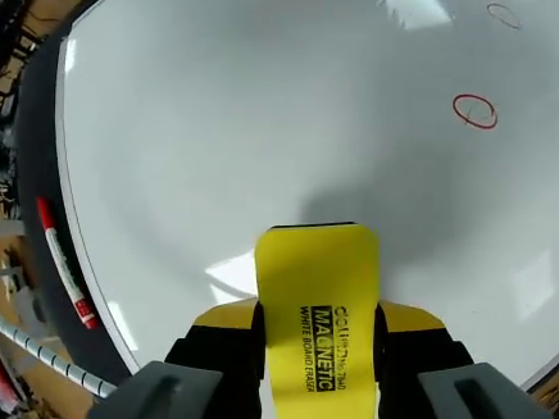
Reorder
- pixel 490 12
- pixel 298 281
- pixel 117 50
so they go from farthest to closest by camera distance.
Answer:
pixel 117 50 > pixel 490 12 > pixel 298 281

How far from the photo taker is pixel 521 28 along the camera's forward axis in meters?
0.13

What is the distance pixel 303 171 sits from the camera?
167mm

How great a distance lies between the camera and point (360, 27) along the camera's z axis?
0.517 ft

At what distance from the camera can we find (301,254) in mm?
98

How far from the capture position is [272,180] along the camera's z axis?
0.17m

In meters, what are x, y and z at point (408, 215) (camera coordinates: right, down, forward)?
(0.080, 0.005, 0.156)

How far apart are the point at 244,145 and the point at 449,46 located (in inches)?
6.72

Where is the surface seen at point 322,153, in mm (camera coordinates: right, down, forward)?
(26, -35, 164)

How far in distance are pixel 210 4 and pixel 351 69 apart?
0.14 metres

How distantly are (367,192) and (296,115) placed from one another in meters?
0.07

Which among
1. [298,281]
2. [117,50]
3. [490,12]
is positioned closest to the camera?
[298,281]

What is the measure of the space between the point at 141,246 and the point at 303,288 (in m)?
0.15

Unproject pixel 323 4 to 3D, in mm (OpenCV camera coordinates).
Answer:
(28, -157, 162)

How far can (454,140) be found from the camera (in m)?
0.15

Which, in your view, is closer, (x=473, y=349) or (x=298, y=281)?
(x=298, y=281)

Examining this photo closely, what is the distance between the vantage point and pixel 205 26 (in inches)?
7.03

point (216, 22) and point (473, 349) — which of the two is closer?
point (473, 349)

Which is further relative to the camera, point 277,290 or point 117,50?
point 117,50

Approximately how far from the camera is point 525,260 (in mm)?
139

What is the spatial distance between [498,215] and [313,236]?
0.479 ft

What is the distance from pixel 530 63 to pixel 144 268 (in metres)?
0.37

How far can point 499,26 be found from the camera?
0.440 ft
